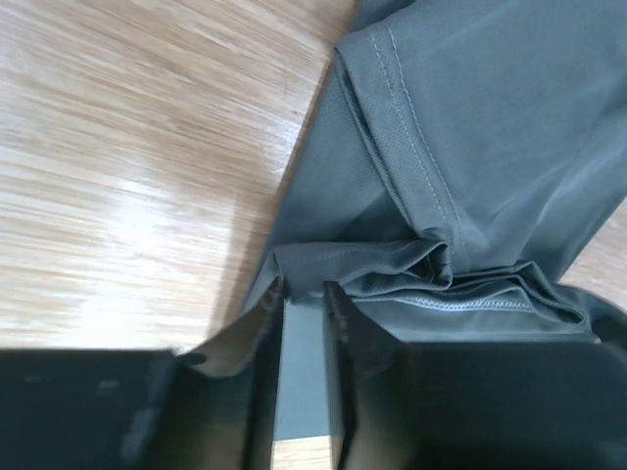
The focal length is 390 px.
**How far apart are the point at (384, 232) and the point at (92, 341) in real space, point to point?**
approximately 150 mm

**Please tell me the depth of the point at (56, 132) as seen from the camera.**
approximately 130 mm

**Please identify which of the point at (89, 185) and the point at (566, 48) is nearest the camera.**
the point at (89, 185)

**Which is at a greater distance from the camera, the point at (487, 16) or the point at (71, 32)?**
the point at (487, 16)

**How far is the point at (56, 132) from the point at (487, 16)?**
approximately 162 mm

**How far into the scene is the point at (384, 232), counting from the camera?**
approximately 187 mm

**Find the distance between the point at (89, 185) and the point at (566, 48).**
approximately 206 mm

